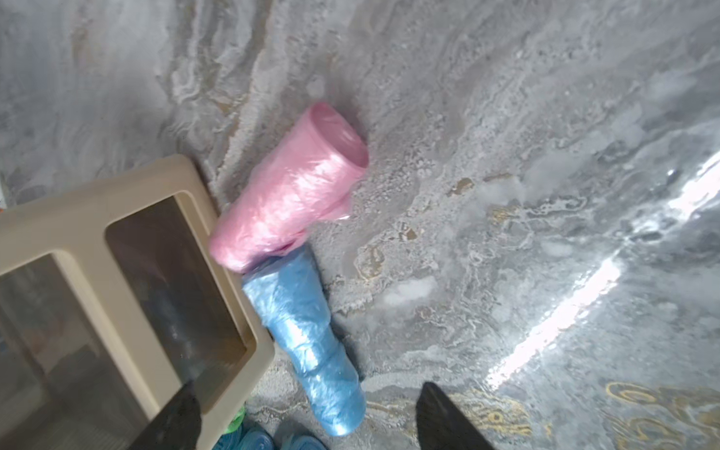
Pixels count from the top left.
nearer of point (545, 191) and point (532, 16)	point (532, 16)
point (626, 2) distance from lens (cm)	11.7
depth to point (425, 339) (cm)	19.7
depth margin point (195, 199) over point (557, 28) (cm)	7.4
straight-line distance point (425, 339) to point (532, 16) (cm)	15.2
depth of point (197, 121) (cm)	19.4
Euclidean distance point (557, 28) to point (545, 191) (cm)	5.6
